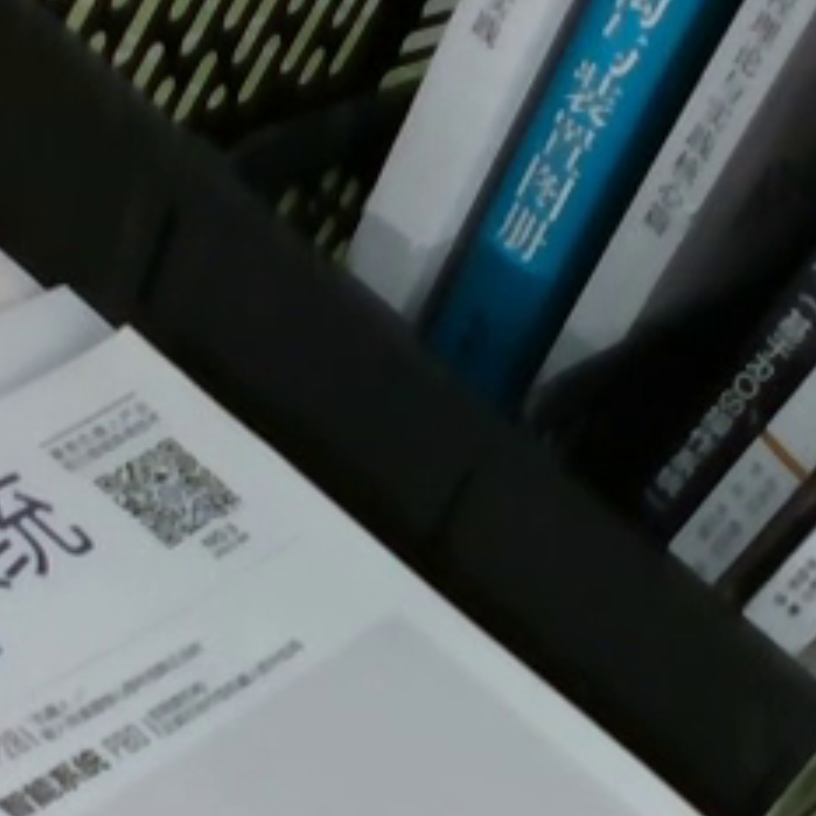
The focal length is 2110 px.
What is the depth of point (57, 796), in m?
0.338
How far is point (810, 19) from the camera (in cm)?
37.9
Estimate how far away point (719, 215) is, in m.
0.408
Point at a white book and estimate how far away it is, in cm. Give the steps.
Location: (436, 155)
Opposite edges: (453, 15), (544, 60)
Size in pixels = √((544 − 453)² + (60 − 15)²) = 102 px
Actual size ≈ 2.0 cm
Depth = focal length × actual size / size in pixels = 2110 × 2.0 / 102 = 41.4 cm
